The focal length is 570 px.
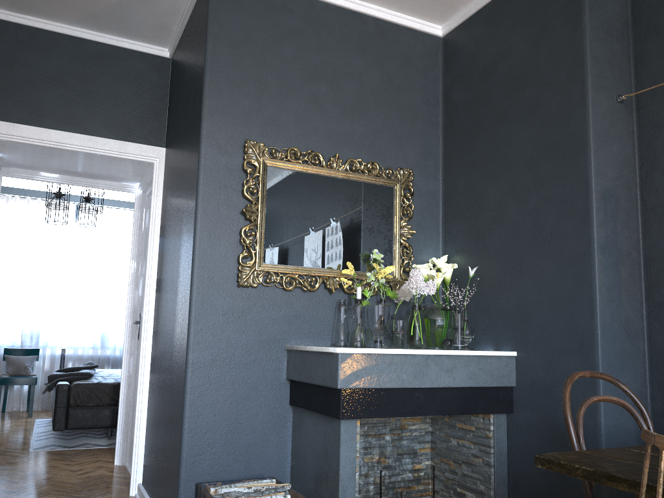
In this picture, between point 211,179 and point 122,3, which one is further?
point 122,3

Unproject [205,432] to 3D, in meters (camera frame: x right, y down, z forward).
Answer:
(-0.61, 0.84, 2.76)

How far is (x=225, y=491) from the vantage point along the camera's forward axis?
2483mm

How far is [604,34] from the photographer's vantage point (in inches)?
106

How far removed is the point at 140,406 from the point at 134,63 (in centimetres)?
231

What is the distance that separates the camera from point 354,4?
341 centimetres

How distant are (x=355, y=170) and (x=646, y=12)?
160 cm

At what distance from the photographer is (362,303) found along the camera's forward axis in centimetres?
316

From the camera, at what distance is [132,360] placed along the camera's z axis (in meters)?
4.57

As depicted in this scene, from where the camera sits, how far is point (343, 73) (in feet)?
11.0

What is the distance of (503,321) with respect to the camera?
2.97 metres

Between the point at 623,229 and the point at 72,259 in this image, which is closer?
the point at 623,229

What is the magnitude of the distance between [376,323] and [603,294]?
1.09 m

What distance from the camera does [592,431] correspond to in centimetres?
243

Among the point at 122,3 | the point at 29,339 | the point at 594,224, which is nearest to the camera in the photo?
the point at 594,224

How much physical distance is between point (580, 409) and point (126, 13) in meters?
3.40

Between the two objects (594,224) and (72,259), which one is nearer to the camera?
(594,224)

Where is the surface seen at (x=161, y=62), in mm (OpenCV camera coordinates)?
(-1196, -1374, 4038)

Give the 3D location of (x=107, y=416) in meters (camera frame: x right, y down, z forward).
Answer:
(-2.03, 1.43, 5.20)

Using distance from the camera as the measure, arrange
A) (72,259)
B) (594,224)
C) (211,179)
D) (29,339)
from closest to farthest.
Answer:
(594,224), (211,179), (29,339), (72,259)

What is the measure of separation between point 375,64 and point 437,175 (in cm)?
77

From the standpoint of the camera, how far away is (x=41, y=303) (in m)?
7.56

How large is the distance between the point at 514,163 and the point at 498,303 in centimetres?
74
